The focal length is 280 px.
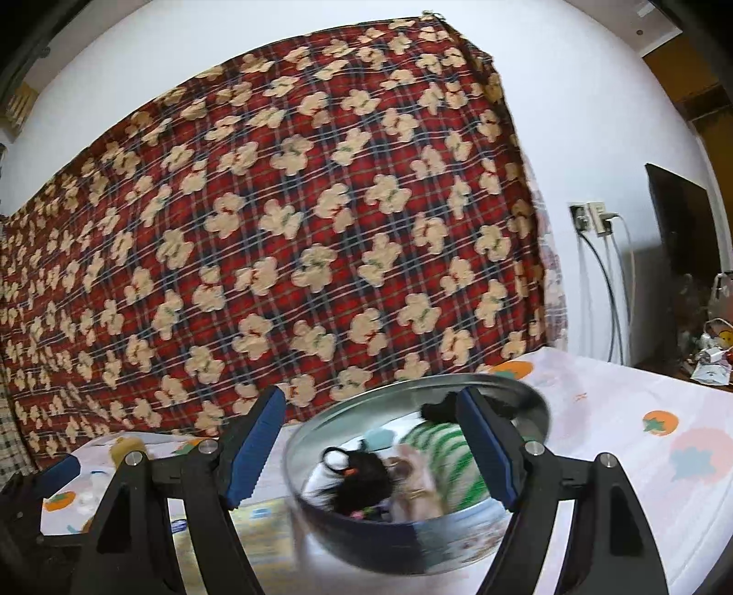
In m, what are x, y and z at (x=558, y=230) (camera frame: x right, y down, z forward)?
(0.444, -0.202, 0.534)

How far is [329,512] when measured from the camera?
0.487 ft

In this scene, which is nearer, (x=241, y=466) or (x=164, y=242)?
(x=241, y=466)

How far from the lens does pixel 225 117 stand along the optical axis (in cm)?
40.5

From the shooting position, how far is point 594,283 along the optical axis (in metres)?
0.55

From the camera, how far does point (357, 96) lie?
429 millimetres

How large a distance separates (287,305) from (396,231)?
21.5 centimetres

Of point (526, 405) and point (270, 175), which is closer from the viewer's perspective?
point (526, 405)

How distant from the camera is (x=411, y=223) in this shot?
1.499 feet

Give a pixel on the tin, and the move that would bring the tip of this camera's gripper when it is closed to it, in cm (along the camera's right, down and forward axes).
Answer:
(458, 545), offset (5.5, 11.0, -0.1)

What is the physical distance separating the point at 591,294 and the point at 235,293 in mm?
791

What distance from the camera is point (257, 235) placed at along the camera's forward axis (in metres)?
0.42

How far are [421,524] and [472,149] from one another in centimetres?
60.5

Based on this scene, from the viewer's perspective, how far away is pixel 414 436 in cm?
28.5

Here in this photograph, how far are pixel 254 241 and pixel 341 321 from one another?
19.5cm

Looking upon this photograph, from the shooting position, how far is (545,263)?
0.47 meters

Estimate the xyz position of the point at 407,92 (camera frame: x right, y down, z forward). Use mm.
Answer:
(76, -444, 426)

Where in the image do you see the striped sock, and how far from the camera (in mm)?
(440, 458), 206 mm

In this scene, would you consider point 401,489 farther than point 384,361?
No
